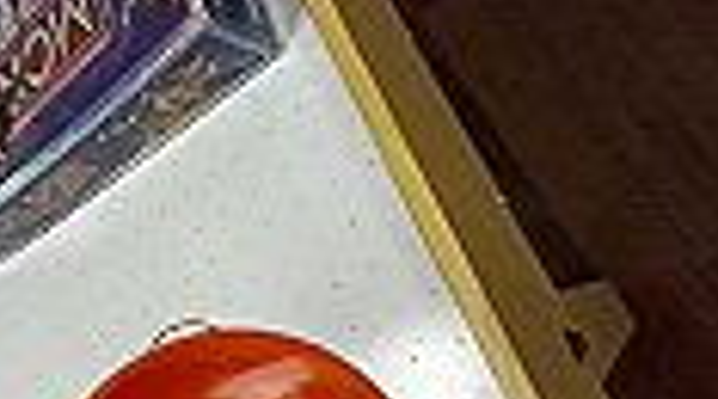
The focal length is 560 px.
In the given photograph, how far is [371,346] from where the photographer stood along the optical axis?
0.940 feet

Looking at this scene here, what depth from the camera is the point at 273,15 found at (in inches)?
12.54

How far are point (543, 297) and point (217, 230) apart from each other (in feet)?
0.647

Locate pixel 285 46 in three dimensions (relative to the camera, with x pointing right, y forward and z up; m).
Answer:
(-0.042, 0.317, 0.088)

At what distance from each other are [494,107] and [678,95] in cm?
28.0

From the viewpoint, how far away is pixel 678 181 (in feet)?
2.970

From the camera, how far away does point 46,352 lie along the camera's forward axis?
1.400ft

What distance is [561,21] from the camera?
99.3 centimetres

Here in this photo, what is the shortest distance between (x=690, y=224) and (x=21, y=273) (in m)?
0.908

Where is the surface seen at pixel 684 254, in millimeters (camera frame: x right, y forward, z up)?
(494, 897, -86)

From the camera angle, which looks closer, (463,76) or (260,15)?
(260,15)

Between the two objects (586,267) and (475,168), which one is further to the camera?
(586,267)

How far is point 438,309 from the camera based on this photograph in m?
0.269

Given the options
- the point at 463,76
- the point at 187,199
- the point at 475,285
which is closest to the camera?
the point at 475,285

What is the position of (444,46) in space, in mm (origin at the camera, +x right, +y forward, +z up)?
(162, 1099, 295)

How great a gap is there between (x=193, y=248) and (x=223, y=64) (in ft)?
0.399

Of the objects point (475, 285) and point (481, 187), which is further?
point (481, 187)

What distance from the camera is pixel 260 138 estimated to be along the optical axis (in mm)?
324

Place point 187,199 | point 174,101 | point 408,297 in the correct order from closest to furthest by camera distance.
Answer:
point 408,297 < point 174,101 < point 187,199

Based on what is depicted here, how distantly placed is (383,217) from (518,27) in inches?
33.57

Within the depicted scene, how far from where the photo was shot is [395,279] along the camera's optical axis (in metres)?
0.281

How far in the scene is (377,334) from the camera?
28.5 cm

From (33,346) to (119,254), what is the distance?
0.452ft
